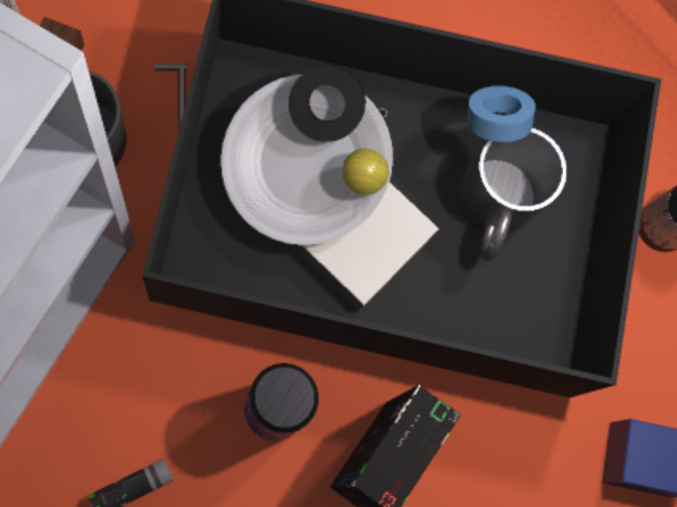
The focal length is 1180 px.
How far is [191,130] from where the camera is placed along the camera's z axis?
1.015m

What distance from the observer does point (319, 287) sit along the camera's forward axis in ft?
3.462

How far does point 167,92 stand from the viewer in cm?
108.0

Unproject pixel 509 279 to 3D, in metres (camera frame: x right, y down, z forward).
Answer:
(0.152, 0.023, 1.076)

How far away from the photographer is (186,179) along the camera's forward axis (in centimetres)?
106.2

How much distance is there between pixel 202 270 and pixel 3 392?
20.1cm

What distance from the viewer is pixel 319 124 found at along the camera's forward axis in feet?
3.288

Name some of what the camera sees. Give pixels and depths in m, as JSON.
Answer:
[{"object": "plate", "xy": [298, 167], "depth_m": 1.030}]

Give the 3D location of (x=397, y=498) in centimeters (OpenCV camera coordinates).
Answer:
(4.2, 17.6, 86.6)

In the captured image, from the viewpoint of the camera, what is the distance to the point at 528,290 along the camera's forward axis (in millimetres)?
1076

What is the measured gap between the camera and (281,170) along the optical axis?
1.031 m

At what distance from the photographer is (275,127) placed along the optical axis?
40.72 inches
